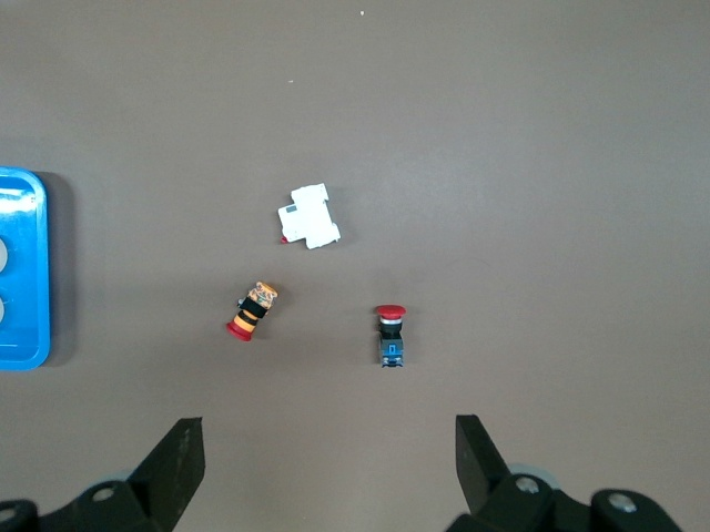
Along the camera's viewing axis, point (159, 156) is 565 mm out.
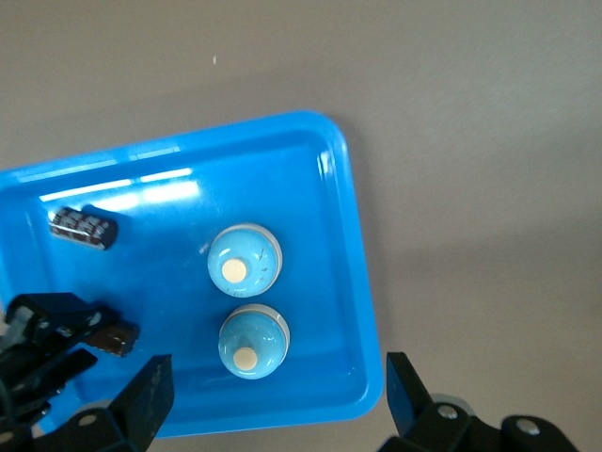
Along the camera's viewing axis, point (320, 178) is 315 mm out.
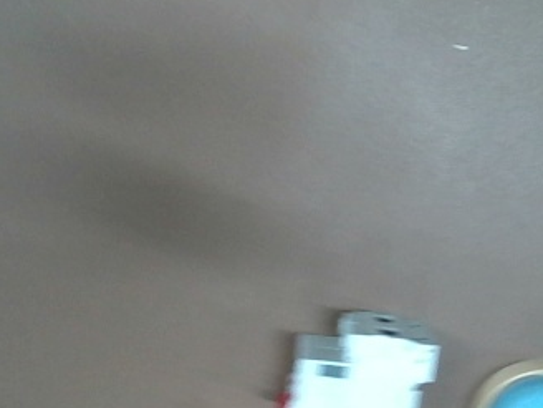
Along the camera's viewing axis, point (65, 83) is 334 mm out.
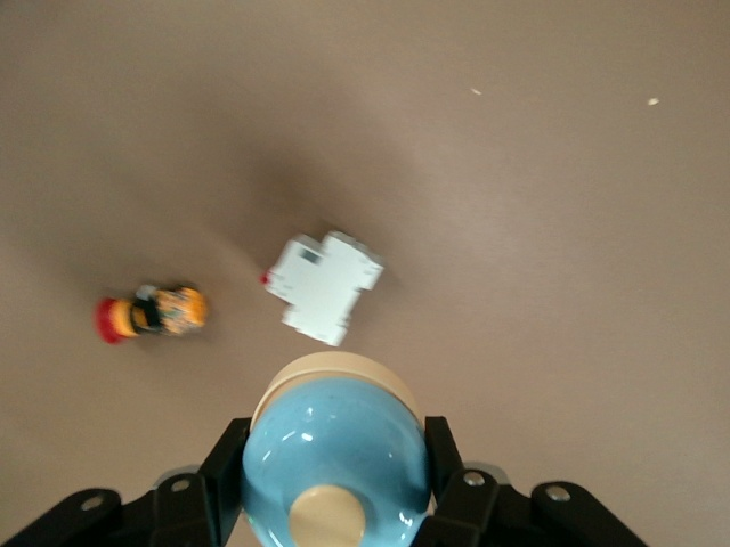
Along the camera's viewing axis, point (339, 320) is 330 mm out.
